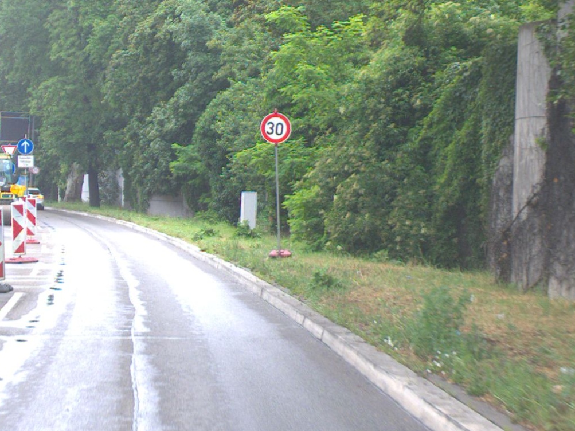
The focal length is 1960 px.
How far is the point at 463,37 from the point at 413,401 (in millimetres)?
29806

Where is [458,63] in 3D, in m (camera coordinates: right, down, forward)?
(3.73, -3.29, 43.01)

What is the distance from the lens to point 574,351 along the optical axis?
1591 centimetres

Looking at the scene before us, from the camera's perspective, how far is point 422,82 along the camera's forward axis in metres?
42.7

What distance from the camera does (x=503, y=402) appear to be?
13327 mm

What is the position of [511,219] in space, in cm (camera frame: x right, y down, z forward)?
(415, 8, 3661)

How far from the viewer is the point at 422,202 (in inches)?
1602

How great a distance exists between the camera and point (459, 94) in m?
41.4

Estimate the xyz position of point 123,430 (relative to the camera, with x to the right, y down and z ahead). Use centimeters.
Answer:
(-105, 137, 1258)

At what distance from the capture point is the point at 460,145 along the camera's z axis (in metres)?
41.0

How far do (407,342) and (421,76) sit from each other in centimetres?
2517

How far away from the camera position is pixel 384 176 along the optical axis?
135 ft

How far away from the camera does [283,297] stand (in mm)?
27022

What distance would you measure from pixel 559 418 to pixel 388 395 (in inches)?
141

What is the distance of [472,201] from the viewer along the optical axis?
39911mm

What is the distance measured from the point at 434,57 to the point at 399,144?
2008mm

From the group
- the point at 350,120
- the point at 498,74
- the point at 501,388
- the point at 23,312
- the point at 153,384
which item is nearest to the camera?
the point at 501,388

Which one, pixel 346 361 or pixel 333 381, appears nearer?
pixel 333 381

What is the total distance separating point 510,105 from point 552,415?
24.7m

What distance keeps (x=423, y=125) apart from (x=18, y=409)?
29.7 m

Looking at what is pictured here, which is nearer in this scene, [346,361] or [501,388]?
[501,388]

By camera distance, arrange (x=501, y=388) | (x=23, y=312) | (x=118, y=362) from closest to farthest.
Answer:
1. (x=501, y=388)
2. (x=118, y=362)
3. (x=23, y=312)
